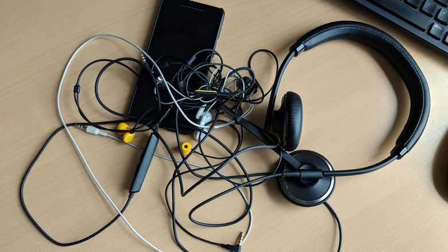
The true width of the 3.5mm audio jack plug @ (92, 130) is 0.008 m.
Physically, the white earbud @ (202, 123) is about 0.033 m in length.
The width of the black headphone is 0.165 m.
Lengthwise, the 3.5mm audio jack plug @ (92, 130) comes in at around 0.039 m.
Edge to edge, the headphone headband spans 0.167 m.
The distance separating the headphone headband @ (385, 50) and the headphone ear cup @ (289, 121) is roughly 0.161 m.
The distance between the lens and the black headphone is 0.421 m.
